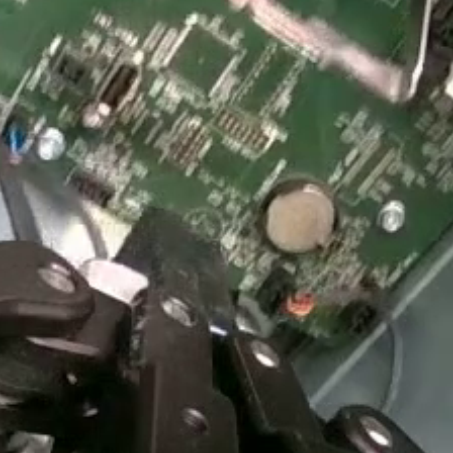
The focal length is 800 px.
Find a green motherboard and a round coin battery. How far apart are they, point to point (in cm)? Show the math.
Green motherboard: pixel (136, 43), depth ~ 21.6 cm
Round coin battery: pixel (298, 215), depth ~ 23.1 cm
Offset in the image plane ~ 6.5 cm
Depth offset = 23.1 - 21.6 = 1.5 cm
Total distance = sqrt(offset in the image plane**2 + depth offset**2) = sqrt(6.5**2 + 1.5**2) = 6.7 cm
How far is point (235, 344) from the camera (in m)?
0.132
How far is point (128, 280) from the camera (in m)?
0.144
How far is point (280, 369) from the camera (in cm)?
13.1
